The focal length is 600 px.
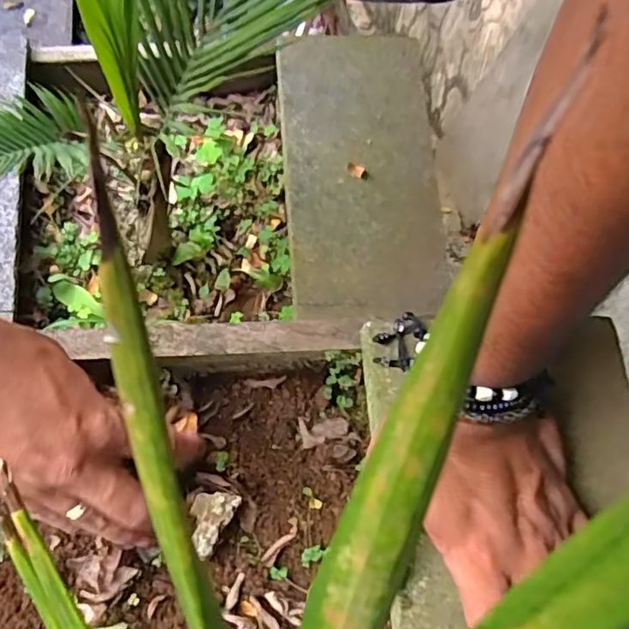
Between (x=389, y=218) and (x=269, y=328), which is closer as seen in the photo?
(x=269, y=328)

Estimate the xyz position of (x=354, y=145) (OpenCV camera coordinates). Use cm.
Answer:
(3.6, -16.7, 62.0)

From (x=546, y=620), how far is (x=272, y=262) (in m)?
0.617

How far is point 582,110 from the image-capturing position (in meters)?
0.212

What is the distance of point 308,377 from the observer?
0.420 metres

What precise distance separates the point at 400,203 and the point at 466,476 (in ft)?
1.213

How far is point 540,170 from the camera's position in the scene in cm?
23.0

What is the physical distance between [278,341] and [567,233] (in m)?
0.177

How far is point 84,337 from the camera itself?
1.129ft

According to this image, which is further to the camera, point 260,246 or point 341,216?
point 260,246

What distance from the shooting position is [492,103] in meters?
1.074

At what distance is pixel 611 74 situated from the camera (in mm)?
203

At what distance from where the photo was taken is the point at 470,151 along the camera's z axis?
1.115 metres

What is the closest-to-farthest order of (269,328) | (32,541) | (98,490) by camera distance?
1. (32,541)
2. (98,490)
3. (269,328)

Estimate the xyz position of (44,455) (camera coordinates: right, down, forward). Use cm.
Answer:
(-12.7, 6.6, 26.6)

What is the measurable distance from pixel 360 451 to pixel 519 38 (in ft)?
2.752

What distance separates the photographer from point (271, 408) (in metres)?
0.410

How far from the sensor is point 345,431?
1.325 feet

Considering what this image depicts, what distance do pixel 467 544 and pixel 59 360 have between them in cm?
21.3

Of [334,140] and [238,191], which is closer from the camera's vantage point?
[334,140]

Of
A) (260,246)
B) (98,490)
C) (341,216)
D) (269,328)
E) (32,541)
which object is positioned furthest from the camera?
(260,246)

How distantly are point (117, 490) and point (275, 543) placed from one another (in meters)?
0.129

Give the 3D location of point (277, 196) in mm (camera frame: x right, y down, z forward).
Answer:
(-44, -133, 689)
